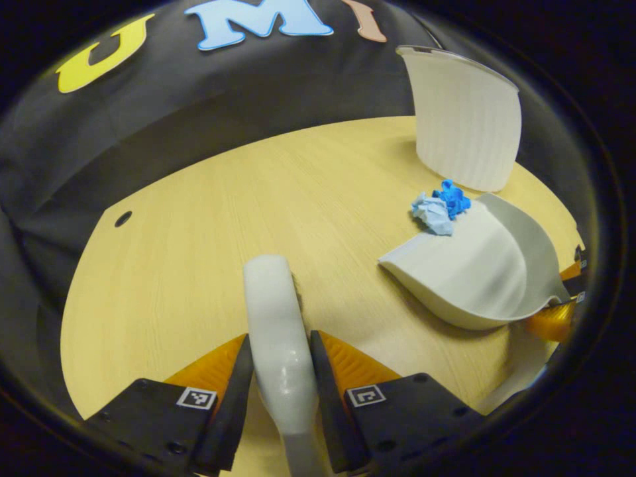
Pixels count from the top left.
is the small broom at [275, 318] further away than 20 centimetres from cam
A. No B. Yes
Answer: A
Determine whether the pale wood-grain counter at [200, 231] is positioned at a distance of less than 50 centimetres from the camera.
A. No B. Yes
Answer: B
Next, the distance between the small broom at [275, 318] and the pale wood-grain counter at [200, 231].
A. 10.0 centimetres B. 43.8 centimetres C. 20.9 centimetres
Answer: C
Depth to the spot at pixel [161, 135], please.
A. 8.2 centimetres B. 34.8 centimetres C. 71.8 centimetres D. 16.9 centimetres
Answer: B
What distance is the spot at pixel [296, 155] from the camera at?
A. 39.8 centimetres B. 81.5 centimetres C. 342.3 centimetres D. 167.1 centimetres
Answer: A
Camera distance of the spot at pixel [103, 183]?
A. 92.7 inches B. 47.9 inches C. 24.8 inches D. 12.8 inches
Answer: D
